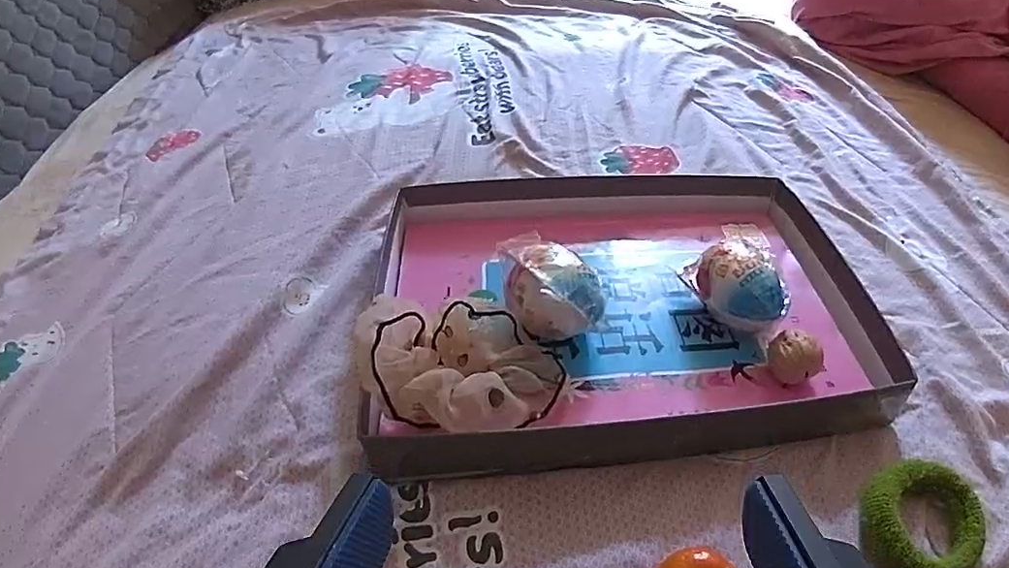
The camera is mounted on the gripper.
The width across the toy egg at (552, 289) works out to 2.1 inches.
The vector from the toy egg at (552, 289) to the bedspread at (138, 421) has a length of 10.3 inches.
